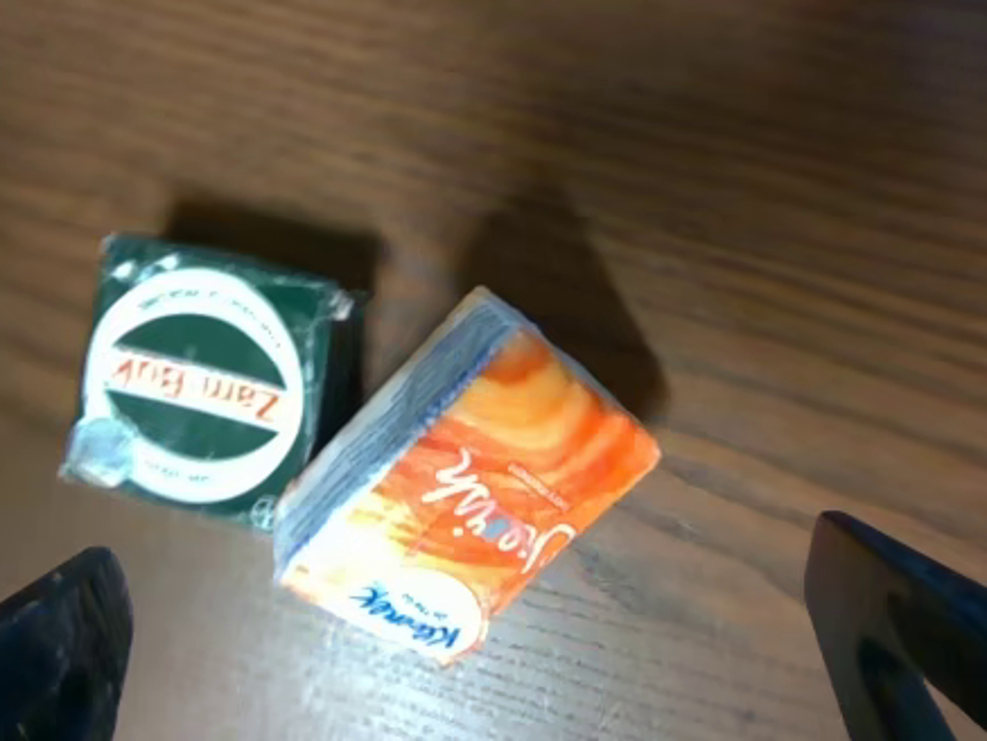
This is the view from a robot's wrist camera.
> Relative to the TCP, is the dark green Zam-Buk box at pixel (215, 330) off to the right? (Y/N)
N
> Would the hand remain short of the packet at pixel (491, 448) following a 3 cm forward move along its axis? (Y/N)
Y
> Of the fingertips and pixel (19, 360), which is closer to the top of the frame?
pixel (19, 360)
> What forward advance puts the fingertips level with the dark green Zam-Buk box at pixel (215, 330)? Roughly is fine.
9 cm
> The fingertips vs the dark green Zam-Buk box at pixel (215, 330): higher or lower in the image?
lower
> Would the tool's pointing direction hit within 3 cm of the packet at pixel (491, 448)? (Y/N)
Y
